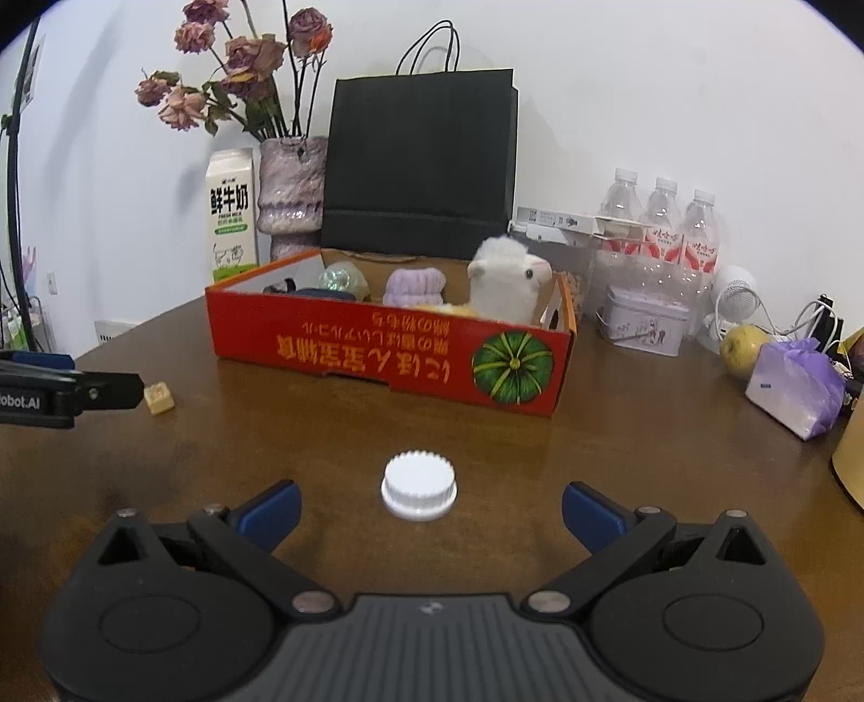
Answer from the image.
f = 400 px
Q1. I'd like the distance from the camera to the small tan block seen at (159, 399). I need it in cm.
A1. 26.4 centimetres

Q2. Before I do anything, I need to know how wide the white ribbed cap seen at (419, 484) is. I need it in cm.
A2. 4.0 centimetres

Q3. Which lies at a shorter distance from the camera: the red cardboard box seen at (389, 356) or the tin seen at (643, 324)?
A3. the red cardboard box

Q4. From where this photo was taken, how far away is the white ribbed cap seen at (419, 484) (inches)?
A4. 7.9 inches

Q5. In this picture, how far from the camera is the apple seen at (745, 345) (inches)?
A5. 14.2 inches

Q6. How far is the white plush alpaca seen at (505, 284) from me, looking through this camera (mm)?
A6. 293 millimetres

